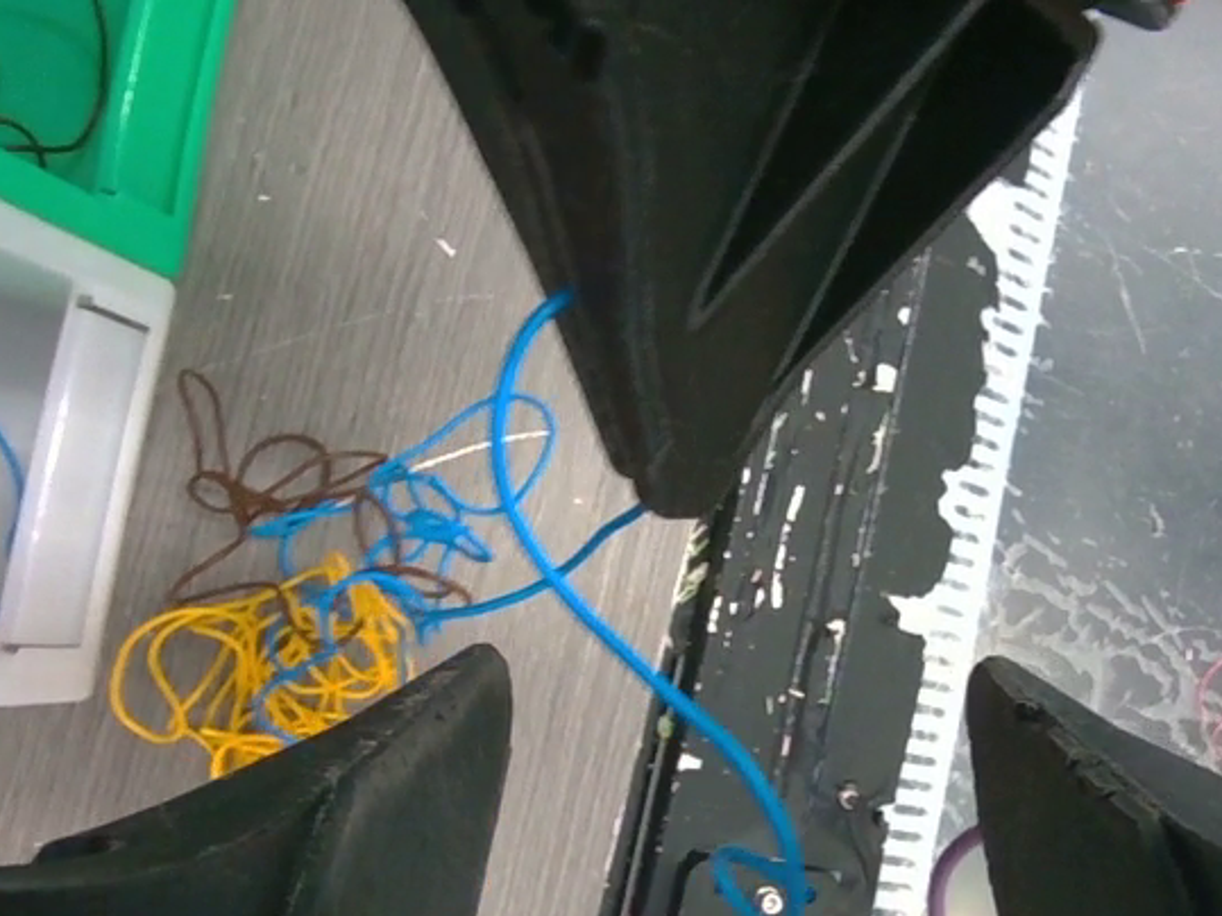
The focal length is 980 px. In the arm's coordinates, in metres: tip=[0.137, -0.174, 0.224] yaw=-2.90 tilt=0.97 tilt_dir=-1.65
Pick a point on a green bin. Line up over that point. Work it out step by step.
Green bin: pixel (164, 137)
Spot straight below the gripper: (487, 616)
Error right in the picture ~ -0.097 m
Error up in the picture ~ 0.135 m
Picture right, in the arm's axes = (cos(yaw), sin(yaw)) = (cos(-2.90), sin(-2.90)) = (-0.971, -0.239)
Picture up, in the arm's axes = (-sin(yaw), cos(yaw)) = (0.239, -0.971)
Move = error right * picture right + error up * picture up = -0.097 * (-0.971, -0.239) + 0.135 * (0.239, -0.971) = (0.126, -0.108) m
Target = tip + move = (0.137, -0.174) + (0.126, -0.108) = (0.263, -0.282) m
Length of the move = sqrt(0.126**2 + (-0.108)**2) = 0.166 m
Already lined up (within 0.02 m)? 0.166 >= 0.02, so no
